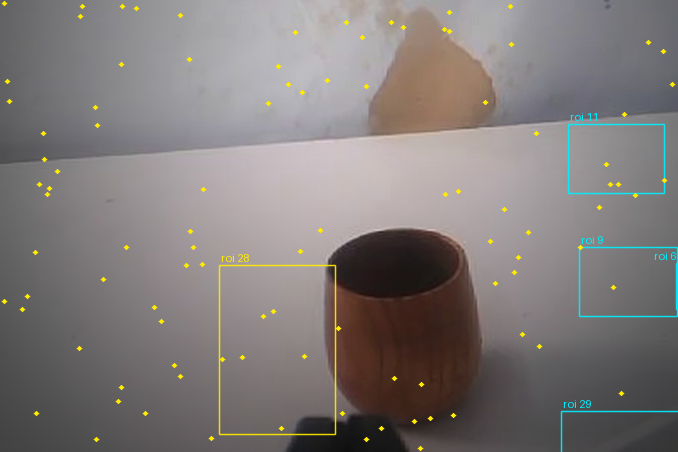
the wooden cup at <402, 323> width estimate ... 2.8 inches.
